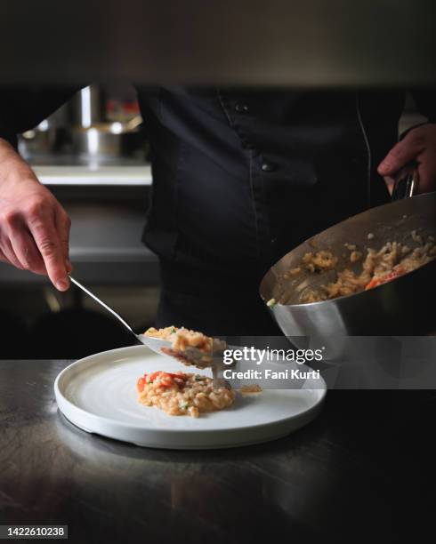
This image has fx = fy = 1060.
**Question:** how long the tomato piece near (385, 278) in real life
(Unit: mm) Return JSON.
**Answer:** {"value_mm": 48}

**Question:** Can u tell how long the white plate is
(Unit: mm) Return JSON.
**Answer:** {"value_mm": 260}

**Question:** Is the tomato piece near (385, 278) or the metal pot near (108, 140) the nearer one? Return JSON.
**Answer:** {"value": "tomato piece"}

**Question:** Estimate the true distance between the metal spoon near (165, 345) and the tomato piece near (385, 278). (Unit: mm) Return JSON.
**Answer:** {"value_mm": 260}

